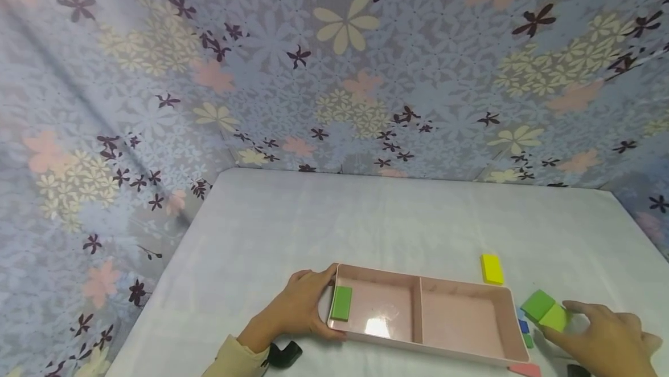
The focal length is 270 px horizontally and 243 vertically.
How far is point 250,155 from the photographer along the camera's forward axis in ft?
2.37

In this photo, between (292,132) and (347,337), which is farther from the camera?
(292,132)

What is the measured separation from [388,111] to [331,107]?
107 millimetres

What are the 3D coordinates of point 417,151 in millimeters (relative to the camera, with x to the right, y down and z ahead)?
(187, -92, 622)

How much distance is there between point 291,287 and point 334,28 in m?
0.46

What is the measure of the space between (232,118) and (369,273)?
1.532 feet

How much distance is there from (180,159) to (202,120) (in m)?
0.12

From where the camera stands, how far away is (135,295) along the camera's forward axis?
0.54 m

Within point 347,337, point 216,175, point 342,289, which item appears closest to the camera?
point 347,337

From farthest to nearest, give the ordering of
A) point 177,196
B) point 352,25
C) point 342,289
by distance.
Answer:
point 177,196
point 342,289
point 352,25

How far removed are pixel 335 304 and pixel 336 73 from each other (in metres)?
0.45

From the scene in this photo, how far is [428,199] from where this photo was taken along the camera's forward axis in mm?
690

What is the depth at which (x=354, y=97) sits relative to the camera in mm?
499

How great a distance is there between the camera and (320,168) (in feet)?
2.42

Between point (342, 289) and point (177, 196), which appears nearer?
point (342, 289)

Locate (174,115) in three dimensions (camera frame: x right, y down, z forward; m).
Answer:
(-0.343, -0.175, 0.577)

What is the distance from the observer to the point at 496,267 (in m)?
0.56

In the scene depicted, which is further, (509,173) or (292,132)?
(509,173)

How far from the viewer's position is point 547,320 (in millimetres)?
484

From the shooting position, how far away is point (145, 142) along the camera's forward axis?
54.1 centimetres

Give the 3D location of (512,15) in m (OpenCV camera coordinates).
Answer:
(0.222, -0.240, 0.347)

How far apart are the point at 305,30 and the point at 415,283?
51.2cm

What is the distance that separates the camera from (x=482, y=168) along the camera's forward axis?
0.68 m
